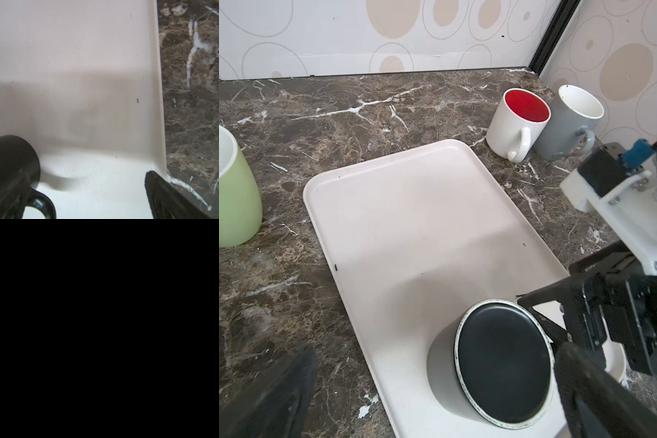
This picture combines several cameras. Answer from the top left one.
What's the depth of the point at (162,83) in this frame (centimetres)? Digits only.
15.2
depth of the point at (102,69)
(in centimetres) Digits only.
14.5
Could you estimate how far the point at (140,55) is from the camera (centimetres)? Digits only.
14.7
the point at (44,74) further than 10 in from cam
no
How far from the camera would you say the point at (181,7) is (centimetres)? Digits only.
15.4
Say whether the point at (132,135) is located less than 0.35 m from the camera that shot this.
yes
